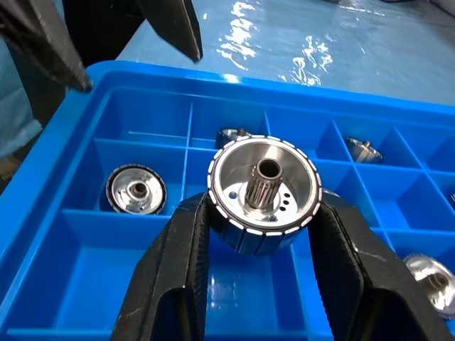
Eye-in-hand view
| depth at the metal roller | 83 millimetres |
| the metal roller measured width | 34 millimetres |
